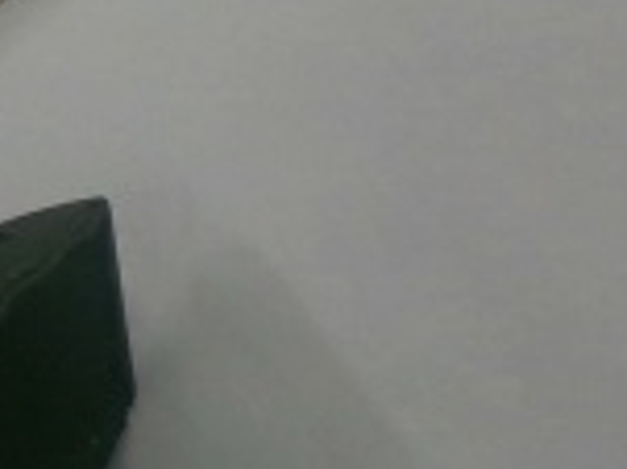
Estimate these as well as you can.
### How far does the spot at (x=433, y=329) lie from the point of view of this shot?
In this image, the depth of the spot at (x=433, y=329) is roughly 0.097 m.

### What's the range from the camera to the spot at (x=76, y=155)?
Measured from the camera, the spot at (x=76, y=155) is 0.114 m away.

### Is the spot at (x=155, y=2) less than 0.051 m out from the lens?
Nope.

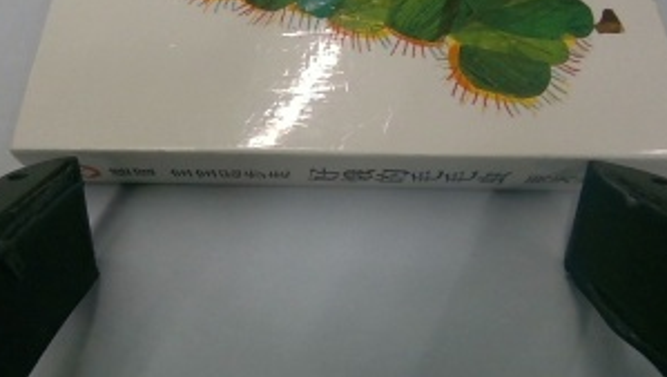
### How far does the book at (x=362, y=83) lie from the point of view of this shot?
In this image, the depth of the book at (x=362, y=83) is roughly 0.094 m.

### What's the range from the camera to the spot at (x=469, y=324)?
Measured from the camera, the spot at (x=469, y=324) is 0.095 m away.

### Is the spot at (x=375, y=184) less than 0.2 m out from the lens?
Yep.

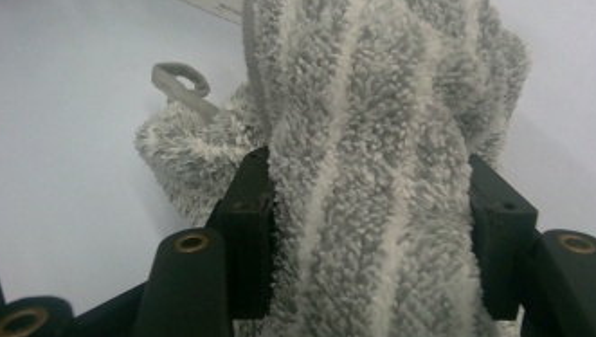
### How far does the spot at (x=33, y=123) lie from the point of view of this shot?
In this image, the depth of the spot at (x=33, y=123) is roughly 0.233 m.

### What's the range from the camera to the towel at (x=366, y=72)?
Measured from the camera, the towel at (x=366, y=72) is 0.071 m away.

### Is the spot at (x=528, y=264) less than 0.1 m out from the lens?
Yep.

